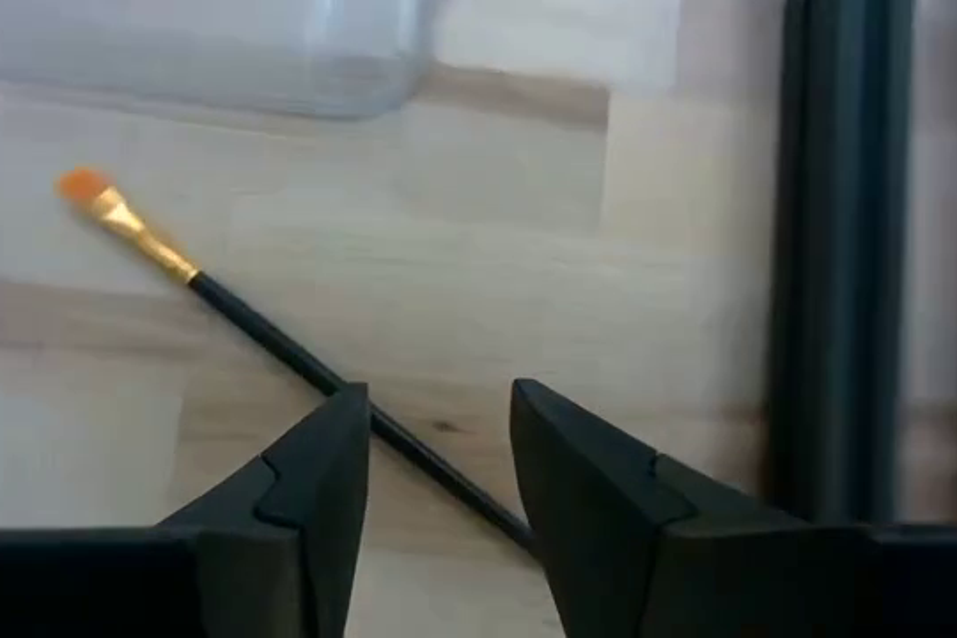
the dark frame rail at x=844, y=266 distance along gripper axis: 0.043 m
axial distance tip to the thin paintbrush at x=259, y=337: 0.047 m
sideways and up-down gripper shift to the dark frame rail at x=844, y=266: right: 0.101 m, then up: 0.017 m
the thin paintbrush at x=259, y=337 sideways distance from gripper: left: 0.048 m
